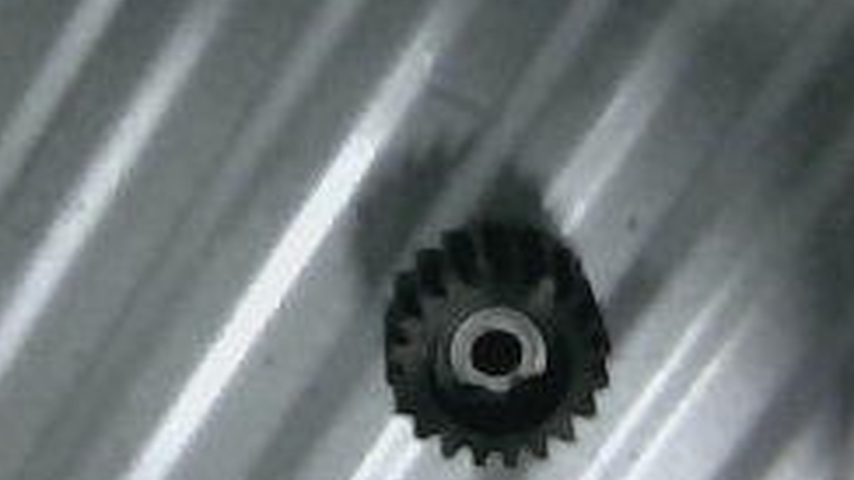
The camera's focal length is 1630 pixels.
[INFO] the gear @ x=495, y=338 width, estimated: 2.1 cm
